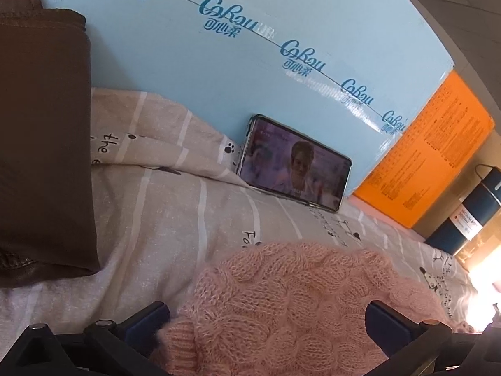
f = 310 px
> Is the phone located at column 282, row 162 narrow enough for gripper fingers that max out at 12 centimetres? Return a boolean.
true
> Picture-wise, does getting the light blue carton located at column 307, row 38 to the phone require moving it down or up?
down
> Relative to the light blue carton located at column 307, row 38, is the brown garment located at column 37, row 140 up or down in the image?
down
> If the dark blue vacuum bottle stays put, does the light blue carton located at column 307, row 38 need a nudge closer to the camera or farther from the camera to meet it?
farther
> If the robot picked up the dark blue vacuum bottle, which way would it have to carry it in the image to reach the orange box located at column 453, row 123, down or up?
up
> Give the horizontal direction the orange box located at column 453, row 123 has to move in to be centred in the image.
left
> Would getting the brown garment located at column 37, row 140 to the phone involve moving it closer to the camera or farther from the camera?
farther
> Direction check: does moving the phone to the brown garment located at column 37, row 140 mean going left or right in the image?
left
